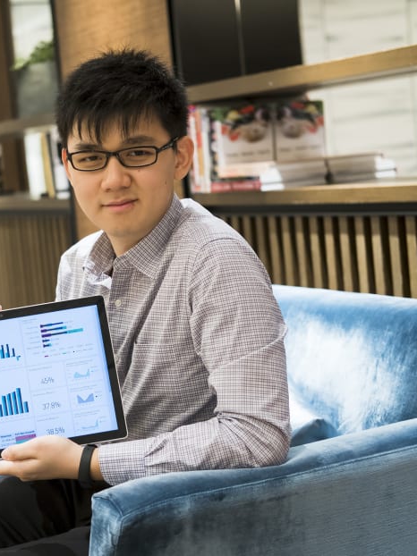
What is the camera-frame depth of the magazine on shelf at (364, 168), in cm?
268.2
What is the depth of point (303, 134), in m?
2.934
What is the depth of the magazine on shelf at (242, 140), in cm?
292.0
